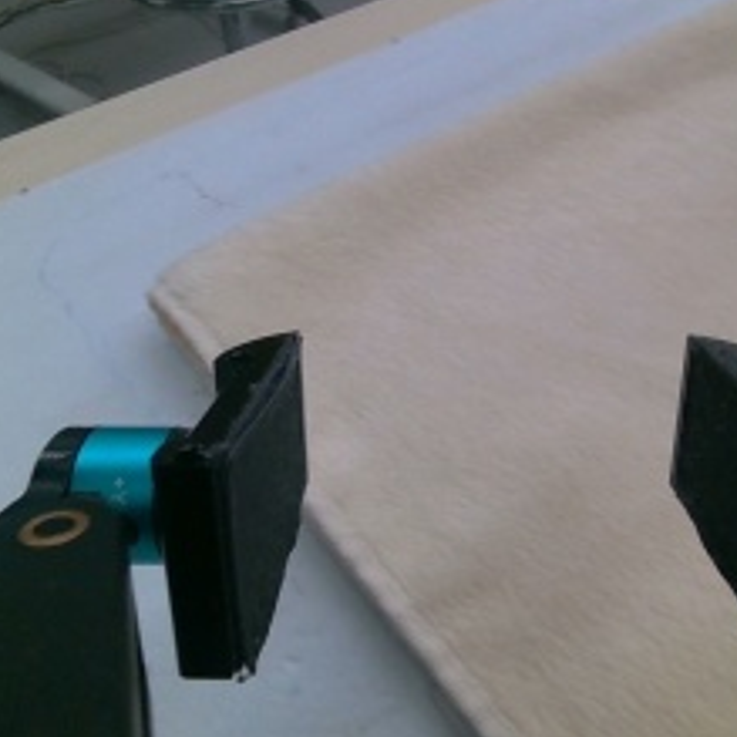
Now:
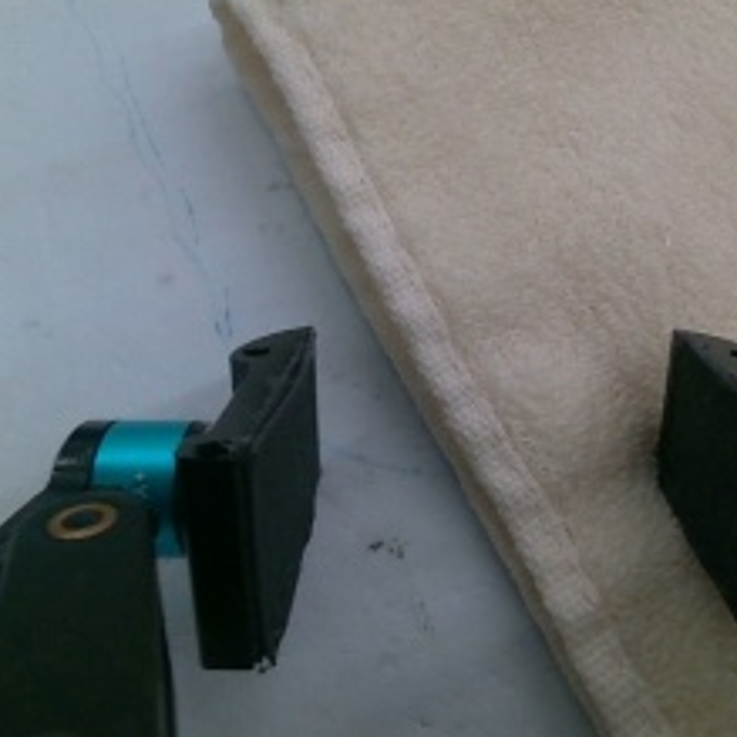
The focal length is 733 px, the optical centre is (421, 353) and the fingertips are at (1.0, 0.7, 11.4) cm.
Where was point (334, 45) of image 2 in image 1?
[212, 313]
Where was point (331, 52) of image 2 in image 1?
[211, 317]
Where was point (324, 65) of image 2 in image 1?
[208, 324]
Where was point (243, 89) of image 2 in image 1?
[172, 343]
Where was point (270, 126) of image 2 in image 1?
[191, 360]
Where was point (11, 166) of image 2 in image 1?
[51, 410]
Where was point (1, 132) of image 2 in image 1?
[42, 393]
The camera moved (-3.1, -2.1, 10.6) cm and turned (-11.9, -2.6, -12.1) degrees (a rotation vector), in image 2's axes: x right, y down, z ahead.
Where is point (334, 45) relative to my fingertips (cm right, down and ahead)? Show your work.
Same point in image 1: (212, 313)
Lens distortion: small
Corrected for the turn = (212, 313) rotated by (11.9, 2.6, 12.1) degrees = (270, 117)
Disparity in y = 117 - 45 = 72 px
Pixels from centre = 117 - 353 = -236 px
Depth = (focal length * move down - pixels from centre * move ahead) / disparity = (733 * (-2.1) - (-236) * 10.6) / 72 = (-1539.3 - (-2501.6)) / 72 = 962.3 / 72 = 13.4 cm
Right of the camera = (x - centre x) * depth / focal length = (334 - 421) * 13.4 / 733 = -1.6 cm
Down from the camera = (y - centre y) * depth / focal length = (45 - 353) * 13.4 / 733 = -5.6 cm
From the fingertips = (right, down, depth) - fingertips = (-1.6, -5.6, 13.4) - (1.0, 0.7, 11.4) = (-2.6, -6.3, 2.0) cm
Between the fingers? no
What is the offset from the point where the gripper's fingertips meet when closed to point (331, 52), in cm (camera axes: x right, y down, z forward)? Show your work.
Same point in image 1: (211, 317)
Lens distortion: small
Corrected for the turn = (211, 317) rotated by (11.9, 2.6, 12.1) degrees = (268, 121)
Disparity in y = 121 - 52 = 69 px
Pixels from centre = 121 - 353 = -232 px
Depth = (focal length * move down - pixels from centre * move ahead) / disparity = (733 * (-2.1) - (-232) * 10.6) / 69 = (-1539.3 - (-2459.2)) / 69 = 919.9 / 69 = 13.3 cm
Right of the camera = (x - centre x) * depth / focal length = (331 - 421) * 13.3 / 733 = -1.6 cm
Down from the camera = (y - centre y) * depth / focal length = (52 - 353) * 13.3 / 733 = -5.5 cm
From the fingertips = (right, down, depth) - fingertips = (-1.6, -5.5, 13.3) - (1.0, 0.7, 11.4) = (-2.6, -6.2, 1.9) cm
Between the fingers? no
